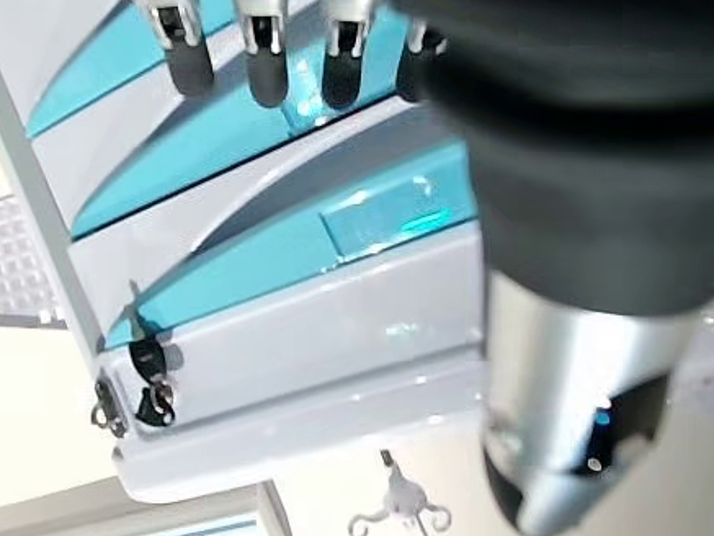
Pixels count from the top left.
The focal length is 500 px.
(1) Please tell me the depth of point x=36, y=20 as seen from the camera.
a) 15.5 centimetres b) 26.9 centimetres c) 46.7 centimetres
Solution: b
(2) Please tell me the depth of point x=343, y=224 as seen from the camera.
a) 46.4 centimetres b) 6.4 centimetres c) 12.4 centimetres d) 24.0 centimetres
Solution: d
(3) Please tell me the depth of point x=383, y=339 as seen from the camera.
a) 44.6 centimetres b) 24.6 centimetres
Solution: b
